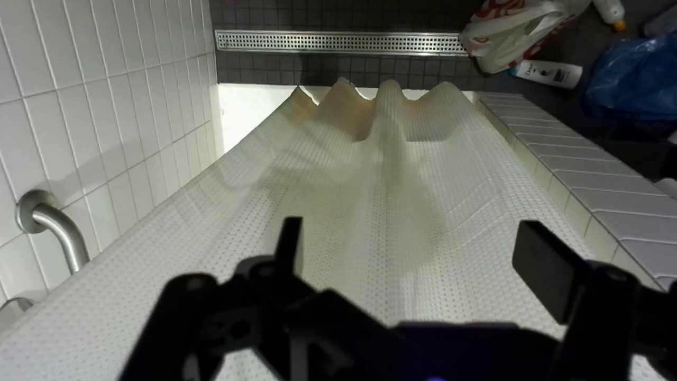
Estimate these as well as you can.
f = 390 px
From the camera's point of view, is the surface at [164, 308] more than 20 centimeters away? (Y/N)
N.
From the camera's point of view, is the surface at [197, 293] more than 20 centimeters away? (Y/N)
N.
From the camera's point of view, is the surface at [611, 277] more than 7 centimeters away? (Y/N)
Y.
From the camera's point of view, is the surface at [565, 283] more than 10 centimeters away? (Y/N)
Y.
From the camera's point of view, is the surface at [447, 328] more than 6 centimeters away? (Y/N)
Y.
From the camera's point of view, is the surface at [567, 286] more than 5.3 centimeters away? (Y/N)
Y.
